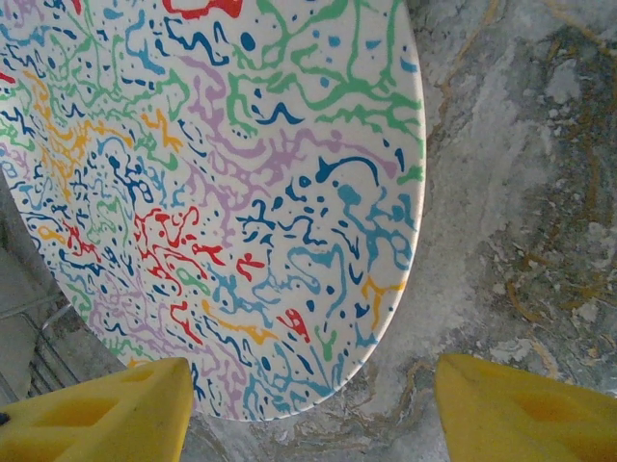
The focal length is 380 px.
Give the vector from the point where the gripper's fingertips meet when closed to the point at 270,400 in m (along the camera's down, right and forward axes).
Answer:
(0.037, -0.018, 0.066)

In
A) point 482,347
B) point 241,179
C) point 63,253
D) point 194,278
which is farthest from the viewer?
point 63,253

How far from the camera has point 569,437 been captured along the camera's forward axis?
58 millimetres

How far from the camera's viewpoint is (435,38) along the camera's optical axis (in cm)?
9.3

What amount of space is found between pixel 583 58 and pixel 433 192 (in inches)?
1.73

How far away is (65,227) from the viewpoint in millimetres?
225

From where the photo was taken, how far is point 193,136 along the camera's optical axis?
14.3cm

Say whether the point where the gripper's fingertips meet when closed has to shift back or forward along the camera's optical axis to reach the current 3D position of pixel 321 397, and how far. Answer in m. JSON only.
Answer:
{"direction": "forward", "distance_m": 0.043}

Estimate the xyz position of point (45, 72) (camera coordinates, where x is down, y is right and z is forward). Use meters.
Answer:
(-0.078, -0.130, 0.184)

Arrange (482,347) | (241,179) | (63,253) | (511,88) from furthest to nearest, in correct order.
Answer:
(63,253)
(241,179)
(482,347)
(511,88)

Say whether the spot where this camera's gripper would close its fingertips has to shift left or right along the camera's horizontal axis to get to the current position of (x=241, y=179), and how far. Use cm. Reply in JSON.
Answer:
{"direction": "left", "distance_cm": 2.6}

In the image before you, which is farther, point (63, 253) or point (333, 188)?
point (63, 253)

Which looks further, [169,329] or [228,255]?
[169,329]

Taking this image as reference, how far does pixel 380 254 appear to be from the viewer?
0.109 m

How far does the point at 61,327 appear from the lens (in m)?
0.294

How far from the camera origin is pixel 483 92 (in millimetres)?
91

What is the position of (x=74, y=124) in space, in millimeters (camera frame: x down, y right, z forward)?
(-53, -116, 184)

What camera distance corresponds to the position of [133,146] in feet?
0.539

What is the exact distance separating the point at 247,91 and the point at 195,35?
0.093 feet

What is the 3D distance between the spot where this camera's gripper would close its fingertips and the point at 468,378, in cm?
3.6

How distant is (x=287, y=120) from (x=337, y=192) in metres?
0.028

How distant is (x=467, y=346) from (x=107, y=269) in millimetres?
190

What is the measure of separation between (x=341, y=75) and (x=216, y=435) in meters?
0.206

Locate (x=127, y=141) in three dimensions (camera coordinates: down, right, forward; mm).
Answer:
(-40, -81, 166)

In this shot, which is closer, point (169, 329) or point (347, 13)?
point (347, 13)

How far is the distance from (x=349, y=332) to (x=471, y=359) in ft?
0.152

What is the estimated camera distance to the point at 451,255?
0.356 ft
